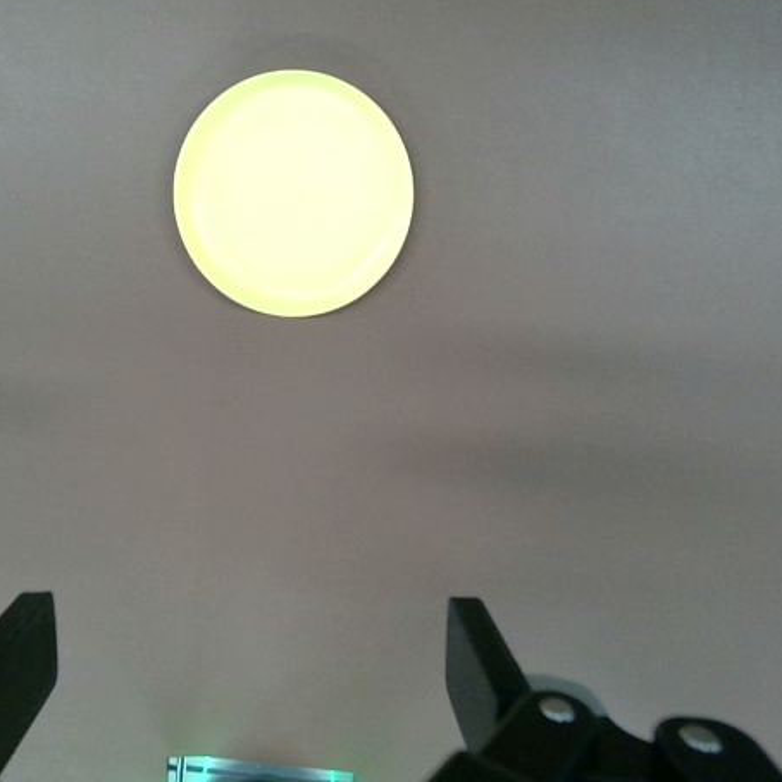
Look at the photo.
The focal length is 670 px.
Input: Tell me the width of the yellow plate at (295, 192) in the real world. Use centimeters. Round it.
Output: It measures about 19 centimeters.
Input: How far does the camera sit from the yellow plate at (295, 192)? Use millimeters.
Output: 522 millimeters from the camera.
